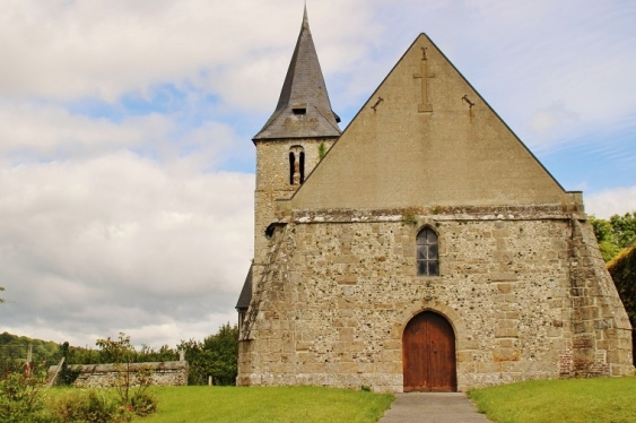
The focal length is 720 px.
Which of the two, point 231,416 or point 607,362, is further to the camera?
point 607,362

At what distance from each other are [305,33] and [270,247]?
69.3 feet

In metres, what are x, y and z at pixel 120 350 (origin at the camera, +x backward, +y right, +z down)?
(-15.47, -4.18, 2.93)

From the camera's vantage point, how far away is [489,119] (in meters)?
21.0

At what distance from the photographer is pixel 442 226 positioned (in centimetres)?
2034

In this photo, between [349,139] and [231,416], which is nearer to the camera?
[231,416]

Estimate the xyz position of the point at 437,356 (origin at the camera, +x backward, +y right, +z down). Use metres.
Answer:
(-19.86, 3.29, 3.98)

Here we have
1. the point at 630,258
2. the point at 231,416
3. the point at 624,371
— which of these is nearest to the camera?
the point at 231,416

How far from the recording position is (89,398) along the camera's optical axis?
13543mm

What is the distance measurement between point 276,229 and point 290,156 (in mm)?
15595

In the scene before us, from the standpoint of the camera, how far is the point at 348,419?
12.1m

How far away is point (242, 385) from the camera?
1967 centimetres

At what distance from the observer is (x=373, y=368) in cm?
1972

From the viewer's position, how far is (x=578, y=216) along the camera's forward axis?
20.0 m

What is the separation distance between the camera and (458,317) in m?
19.8

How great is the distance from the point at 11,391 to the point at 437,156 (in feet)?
41.8

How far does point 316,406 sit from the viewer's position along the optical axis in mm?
13660

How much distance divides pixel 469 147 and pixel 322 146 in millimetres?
15394

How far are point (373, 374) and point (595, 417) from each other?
366 inches

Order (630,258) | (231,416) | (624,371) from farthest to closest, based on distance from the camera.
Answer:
(630,258)
(624,371)
(231,416)

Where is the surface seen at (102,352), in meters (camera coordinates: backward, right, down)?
(-29.36, -8.66, 5.64)

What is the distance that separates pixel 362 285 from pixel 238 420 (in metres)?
8.71

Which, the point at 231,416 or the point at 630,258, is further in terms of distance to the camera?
the point at 630,258
